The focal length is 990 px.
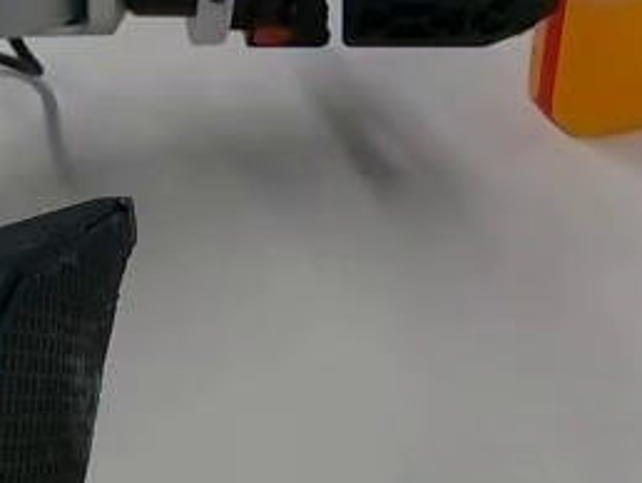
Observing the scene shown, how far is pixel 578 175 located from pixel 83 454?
11.55 inches

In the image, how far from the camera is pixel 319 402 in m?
0.278

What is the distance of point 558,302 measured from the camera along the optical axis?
305mm

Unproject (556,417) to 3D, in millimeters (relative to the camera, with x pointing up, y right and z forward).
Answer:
(-47, 64, 270)

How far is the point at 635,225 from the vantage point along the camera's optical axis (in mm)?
333

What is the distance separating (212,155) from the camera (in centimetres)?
36.7

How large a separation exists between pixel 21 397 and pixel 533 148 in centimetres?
31.6

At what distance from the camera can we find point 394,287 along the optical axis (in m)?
0.311

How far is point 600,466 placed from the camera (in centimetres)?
25.8

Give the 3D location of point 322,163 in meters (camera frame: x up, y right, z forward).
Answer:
(0.029, 0.001, 0.363)

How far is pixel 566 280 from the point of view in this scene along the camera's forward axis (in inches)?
12.32

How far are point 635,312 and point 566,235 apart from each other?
0.133 ft

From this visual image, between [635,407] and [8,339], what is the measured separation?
0.230 m

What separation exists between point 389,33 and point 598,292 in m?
0.108

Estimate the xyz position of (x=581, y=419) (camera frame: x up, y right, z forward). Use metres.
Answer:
(-0.048, 0.071, 0.270)

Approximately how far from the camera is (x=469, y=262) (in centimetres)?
32.0

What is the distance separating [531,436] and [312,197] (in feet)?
0.395

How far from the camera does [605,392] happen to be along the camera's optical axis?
27.6cm
